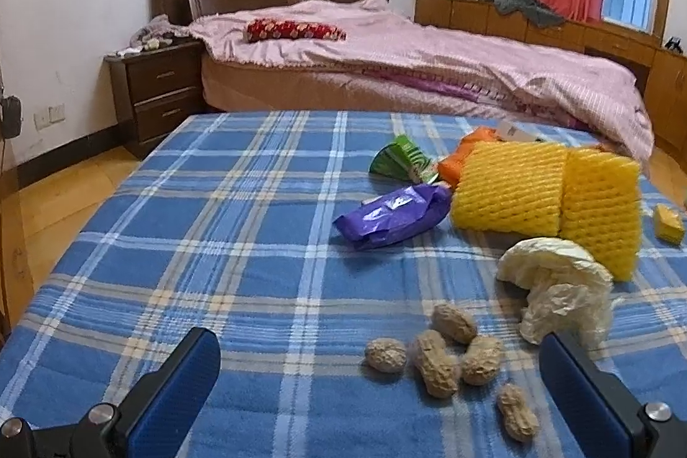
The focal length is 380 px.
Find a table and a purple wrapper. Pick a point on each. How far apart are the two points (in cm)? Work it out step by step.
Table: pixel (274, 246), depth ≈ 23.3 cm
Purple wrapper: pixel (390, 218), depth ≈ 23.3 cm
Offset across the image ≈ 7.4 cm
Depth offset = 23.3 - 23.3 = 0.0 cm
Total distance = sqrt(offset across the image^2 + depth offset^2) = sqrt(7.4^2 + 0.0^2) = 7.4 cm
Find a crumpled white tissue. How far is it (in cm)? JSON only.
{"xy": [557, 283], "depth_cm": 17.7}
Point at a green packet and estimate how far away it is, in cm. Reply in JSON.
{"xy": [402, 156], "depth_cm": 30.2}
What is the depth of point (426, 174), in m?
0.32
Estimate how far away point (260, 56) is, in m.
1.41
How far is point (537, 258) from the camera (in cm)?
18.7
